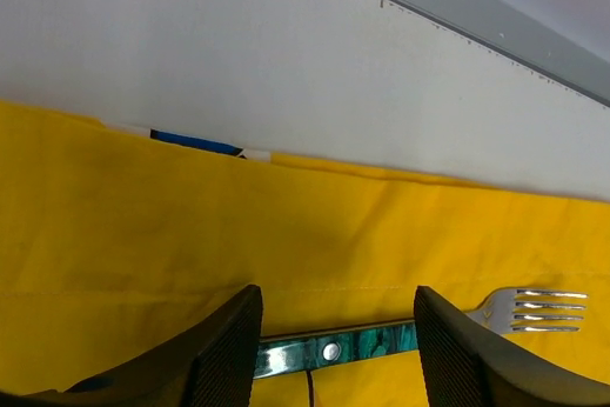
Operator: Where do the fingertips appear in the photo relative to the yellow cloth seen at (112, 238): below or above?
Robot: In the photo, the fingertips are below the yellow cloth seen at (112, 238).
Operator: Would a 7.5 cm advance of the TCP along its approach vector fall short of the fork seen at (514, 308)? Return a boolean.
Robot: False
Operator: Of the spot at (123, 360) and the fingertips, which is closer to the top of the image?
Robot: The fingertips are closer to the top edge than the spot at (123, 360).
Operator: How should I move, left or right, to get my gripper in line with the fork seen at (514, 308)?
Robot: right
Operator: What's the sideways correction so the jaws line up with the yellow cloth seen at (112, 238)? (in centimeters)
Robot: Just about 5.8 cm left.
